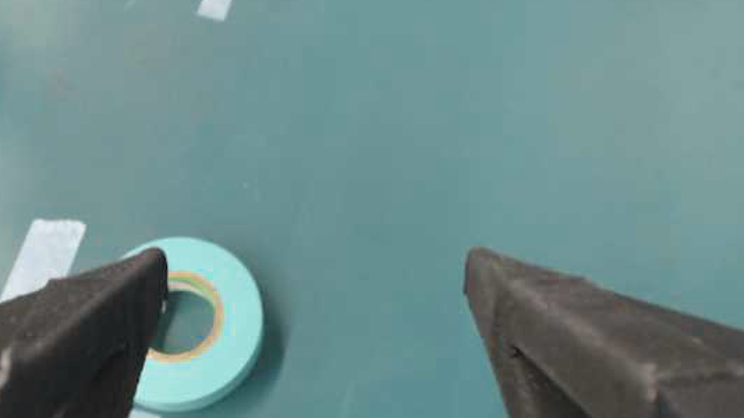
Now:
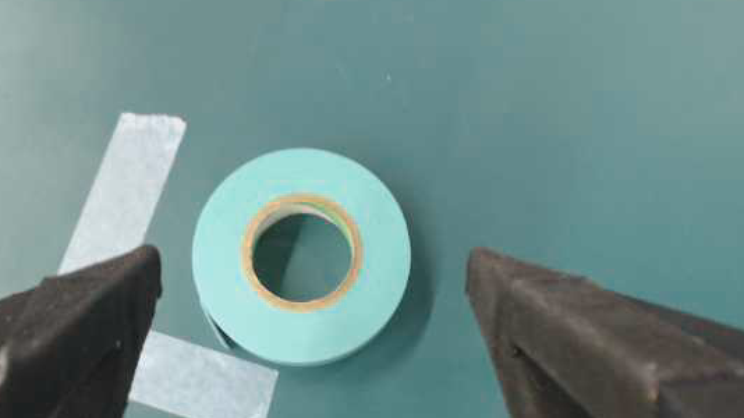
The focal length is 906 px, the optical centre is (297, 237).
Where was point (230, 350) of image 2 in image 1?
hidden
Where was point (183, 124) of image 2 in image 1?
[83, 226]
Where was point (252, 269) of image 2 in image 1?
hidden
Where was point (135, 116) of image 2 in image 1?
[45, 222]
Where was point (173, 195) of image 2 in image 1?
hidden
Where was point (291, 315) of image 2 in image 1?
[170, 365]
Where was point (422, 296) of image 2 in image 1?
[277, 349]
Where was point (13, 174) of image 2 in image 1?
out of view
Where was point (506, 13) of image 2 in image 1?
[336, 132]
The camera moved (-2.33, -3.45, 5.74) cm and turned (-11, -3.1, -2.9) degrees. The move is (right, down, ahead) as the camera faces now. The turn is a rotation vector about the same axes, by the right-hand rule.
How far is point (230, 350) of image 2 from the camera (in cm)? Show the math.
In image 1: hidden, so can't triangulate
Depth ≈ 22.9 cm
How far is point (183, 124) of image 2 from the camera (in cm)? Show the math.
In image 1: (83, 226)
Lens distortion: small
Without the rotation = (83, 226) rotated by (11, 3.1, 2.9) degrees = (135, 41)
Shift in y = 41 − 124 = -83 px
Pixels from centre = 41 − 237 = -196 px
Depth = (focal length × move down − pixels from centre × move ahead) ÷ shift = (906 × (-3.45) − (-196) × 5.74) ÷ (-83) = (-3125.7 − (-1125.04)) ÷ (-83) = -2000.66 ÷ (-83) = 24.1 cm
